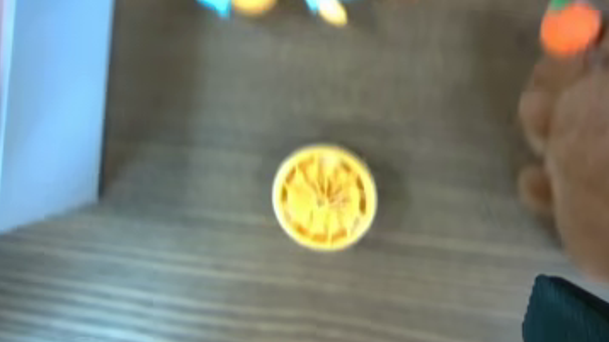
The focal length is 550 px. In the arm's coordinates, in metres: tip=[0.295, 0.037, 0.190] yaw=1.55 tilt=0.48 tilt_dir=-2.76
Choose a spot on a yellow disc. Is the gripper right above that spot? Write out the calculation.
Yellow disc: pixel (324, 184)
Going straight down, the gripper lands at: (332, 172)
Error right in the picture ~ -0.005 m
Error up in the picture ~ -0.006 m
Picture right, in the arm's axes = (cos(yaw), sin(yaw)) = (cos(1.55), sin(1.55)) = (0.021, 1.000)
Picture up, in the arm's axes = (-sin(yaw), cos(yaw)) = (-1.000, 0.021)
Move = error right * picture right + error up * picture up = -0.005 * (0.021, 1.000) + (-0.006) * (-1.000, 0.021) = (0.006, -0.005) m
New position = tip + move = (0.295, 0.037) + (0.006, -0.005) = (0.301, 0.032) m
Distance to move = sqrt(0.006**2 + (-0.005)**2) = 0.008 m
Lined up (within 0.02 m)? 0.008 < 0.02, so yes
